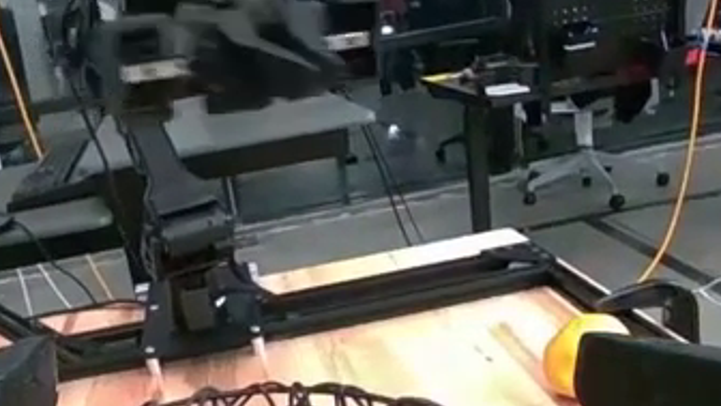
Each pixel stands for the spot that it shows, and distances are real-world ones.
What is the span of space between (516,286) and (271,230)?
2980 mm

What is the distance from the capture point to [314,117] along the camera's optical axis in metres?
1.137

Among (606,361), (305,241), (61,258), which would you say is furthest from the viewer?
(305,241)

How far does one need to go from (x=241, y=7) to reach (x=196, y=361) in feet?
1.245

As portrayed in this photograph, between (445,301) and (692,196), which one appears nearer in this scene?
(445,301)

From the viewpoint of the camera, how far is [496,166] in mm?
3927

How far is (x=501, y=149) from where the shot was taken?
3905 millimetres

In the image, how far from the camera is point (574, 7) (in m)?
2.334

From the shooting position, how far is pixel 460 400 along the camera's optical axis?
57.0cm

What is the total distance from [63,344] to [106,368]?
0.187 feet

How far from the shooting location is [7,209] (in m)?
1.096

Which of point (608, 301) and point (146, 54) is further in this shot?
point (608, 301)

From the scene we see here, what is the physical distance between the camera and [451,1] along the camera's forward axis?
3.910 meters

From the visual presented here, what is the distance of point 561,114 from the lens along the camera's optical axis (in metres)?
3.893

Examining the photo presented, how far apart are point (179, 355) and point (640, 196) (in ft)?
10.762

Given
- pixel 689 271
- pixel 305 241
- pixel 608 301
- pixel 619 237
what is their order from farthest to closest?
1. pixel 305 241
2. pixel 619 237
3. pixel 689 271
4. pixel 608 301

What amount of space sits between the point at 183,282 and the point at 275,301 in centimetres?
10.9

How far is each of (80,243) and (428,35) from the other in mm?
3123

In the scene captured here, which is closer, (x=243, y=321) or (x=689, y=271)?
(x=243, y=321)

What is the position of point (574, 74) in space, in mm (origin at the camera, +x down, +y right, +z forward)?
(-407, 667, 2371)

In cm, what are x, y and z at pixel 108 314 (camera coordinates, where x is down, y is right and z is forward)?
(13.5, -30.5, 80.1)

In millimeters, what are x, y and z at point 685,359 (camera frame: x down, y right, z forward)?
(20, 40, 92)

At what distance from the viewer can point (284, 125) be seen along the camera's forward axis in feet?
3.664
